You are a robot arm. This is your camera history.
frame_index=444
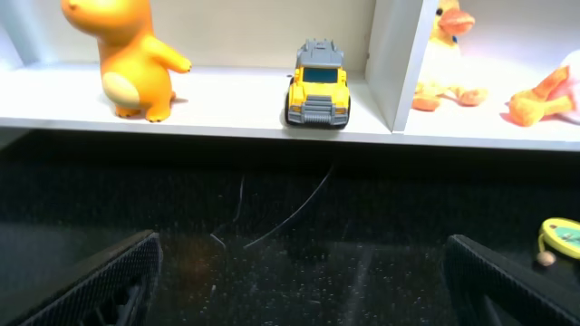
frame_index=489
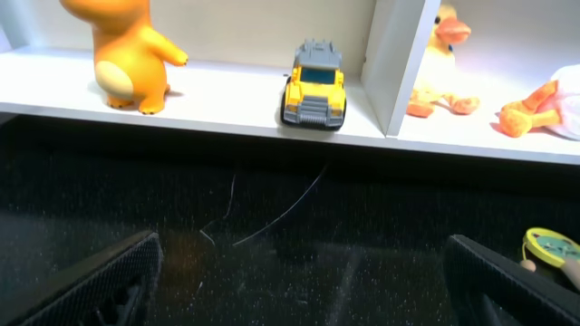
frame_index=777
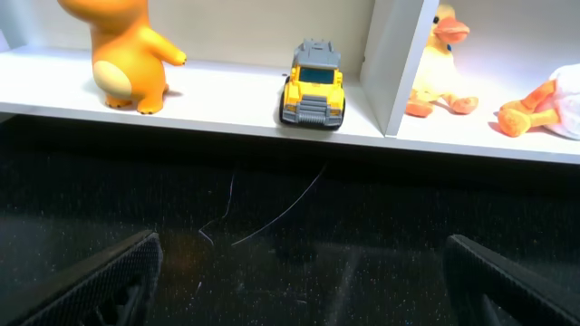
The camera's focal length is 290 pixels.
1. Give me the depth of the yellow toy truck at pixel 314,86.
0.276m.
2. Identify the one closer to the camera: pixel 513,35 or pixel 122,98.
Pixel 122,98.
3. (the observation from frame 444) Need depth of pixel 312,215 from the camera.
0.330m.
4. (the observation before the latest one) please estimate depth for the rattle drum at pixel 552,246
0.286m.
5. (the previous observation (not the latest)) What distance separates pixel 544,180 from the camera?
0.418m.
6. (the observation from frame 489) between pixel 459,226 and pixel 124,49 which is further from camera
Pixel 459,226.
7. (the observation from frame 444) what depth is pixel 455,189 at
0.369m.
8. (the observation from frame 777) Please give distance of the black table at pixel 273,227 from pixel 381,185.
0.162m.
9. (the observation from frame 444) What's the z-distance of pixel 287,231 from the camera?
0.309m.
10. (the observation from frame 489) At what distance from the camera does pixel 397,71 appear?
0.278m.
